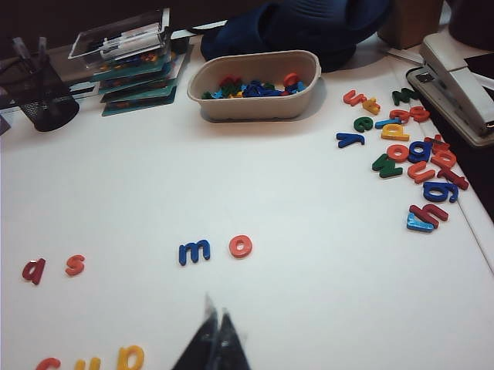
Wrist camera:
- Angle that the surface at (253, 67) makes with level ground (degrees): 82
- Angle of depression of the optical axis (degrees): 47
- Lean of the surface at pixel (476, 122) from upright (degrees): 1
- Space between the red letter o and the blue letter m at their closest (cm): 2.2
